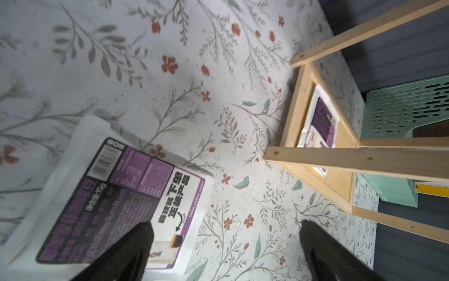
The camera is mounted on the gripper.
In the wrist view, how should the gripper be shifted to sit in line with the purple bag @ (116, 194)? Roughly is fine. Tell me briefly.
Move the gripper 77 millimeters to the left and 5 millimeters up.
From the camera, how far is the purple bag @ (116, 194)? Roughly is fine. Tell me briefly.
Looks like 113 millimeters.
